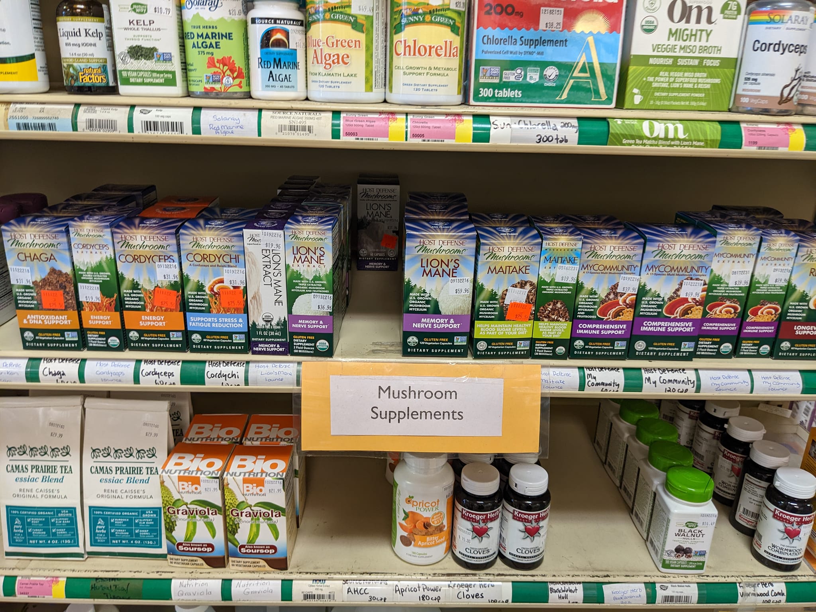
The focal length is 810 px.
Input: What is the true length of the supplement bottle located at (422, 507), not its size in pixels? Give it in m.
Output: 0.110 metres
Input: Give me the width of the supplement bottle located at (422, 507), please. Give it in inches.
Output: 2.3 inches
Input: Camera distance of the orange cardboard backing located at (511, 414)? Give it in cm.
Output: 73.5 centimetres
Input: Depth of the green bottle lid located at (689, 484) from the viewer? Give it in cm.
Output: 77.8 centimetres
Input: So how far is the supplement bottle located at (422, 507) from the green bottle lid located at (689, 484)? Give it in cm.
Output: 26.0 centimetres
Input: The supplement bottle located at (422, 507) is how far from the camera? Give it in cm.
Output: 78.3 centimetres
